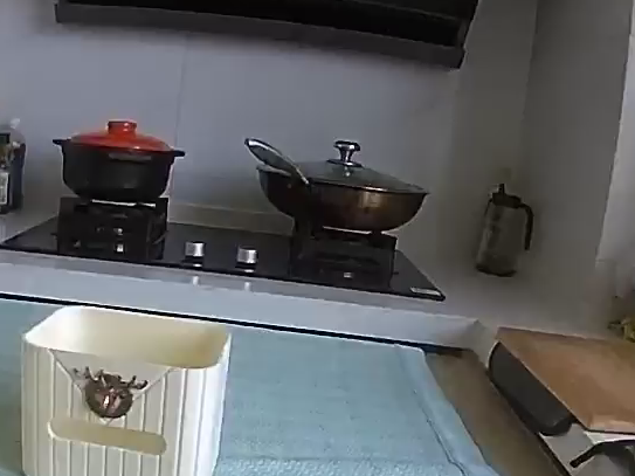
If this photo were rotated 90 degrees counterclockwise, would the wooden cutting board at <602, 380> end up nearer the top or bottom?
=> Top.
Turning the image 90 degrees counterclockwise, in which half would the wooden cutting board at <602, 380> land, bottom or top?
=> Top.
